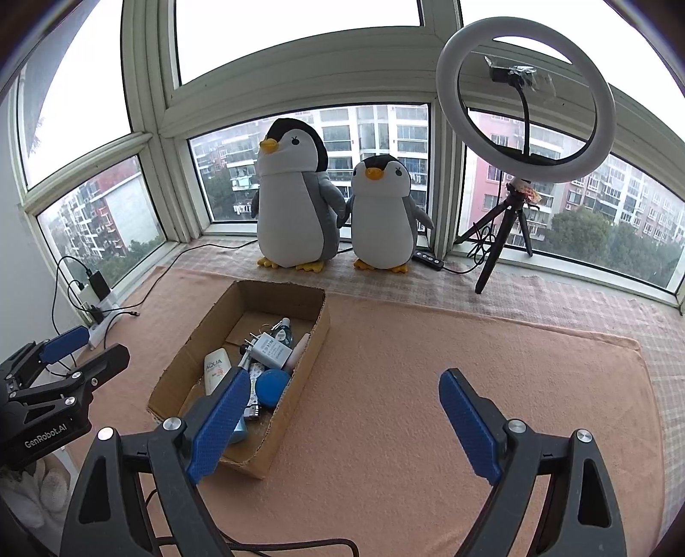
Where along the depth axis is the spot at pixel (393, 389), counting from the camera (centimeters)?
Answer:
31.5
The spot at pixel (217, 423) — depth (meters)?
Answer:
0.076
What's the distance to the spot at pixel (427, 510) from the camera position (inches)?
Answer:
7.7
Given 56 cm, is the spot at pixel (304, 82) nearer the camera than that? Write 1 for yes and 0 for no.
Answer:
1
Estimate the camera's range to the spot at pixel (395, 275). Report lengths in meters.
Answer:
0.492
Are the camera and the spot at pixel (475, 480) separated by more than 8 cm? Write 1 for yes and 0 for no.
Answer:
1
